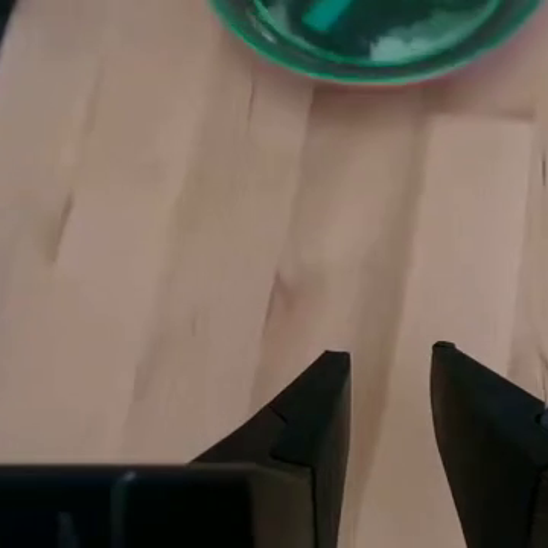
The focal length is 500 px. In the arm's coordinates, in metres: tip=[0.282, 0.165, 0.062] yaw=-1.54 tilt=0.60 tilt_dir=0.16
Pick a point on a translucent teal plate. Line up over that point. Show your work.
Translucent teal plate: at (361, 43)
Going straight down, the gripper lands at: (396, 373)
Offset right in the image ≈ -0.012 m
Offset up in the image ≈ 0.133 m
Image right, in the arm's axes = (cos(yaw), sin(yaw)) = (cos(-1.54), sin(-1.54)) = (0.031, -1.000)
Image up, in the arm's axes = (-sin(yaw), cos(yaw)) = (1.000, 0.031)
Move = offset right * image right + offset up * image up = -0.012 * (0.031, -1.000) + 0.133 * (1.000, 0.031) = (0.133, 0.016) m
Target = tip + move = (0.282, 0.165) + (0.133, 0.016) = (0.415, 0.181) m
Length of the move = sqrt(0.133^2 + 0.016^2) = 0.134 m
Lined up already (within 0.02 m)? 0.134 >= 0.02, so no
